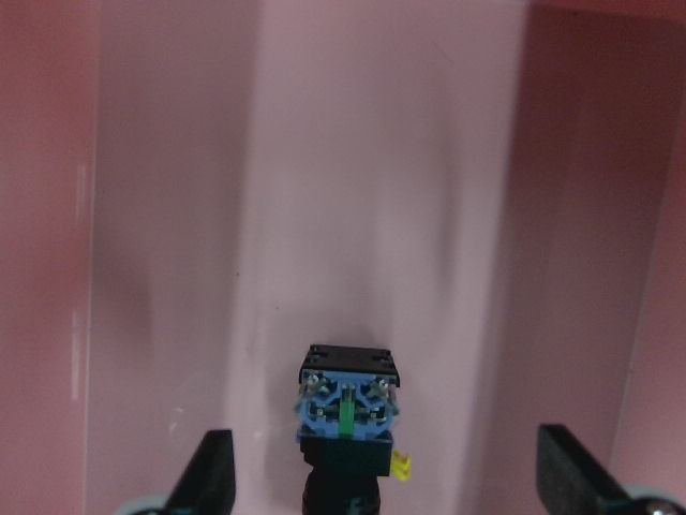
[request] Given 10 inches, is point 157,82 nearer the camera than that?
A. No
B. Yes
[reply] B. Yes
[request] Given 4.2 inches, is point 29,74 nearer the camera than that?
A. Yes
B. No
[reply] B. No
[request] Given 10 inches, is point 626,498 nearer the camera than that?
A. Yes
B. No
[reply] A. Yes
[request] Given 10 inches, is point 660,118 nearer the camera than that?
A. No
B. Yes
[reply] B. Yes
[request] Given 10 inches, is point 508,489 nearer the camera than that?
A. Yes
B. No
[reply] A. Yes
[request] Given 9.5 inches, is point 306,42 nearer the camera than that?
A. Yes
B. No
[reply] A. Yes
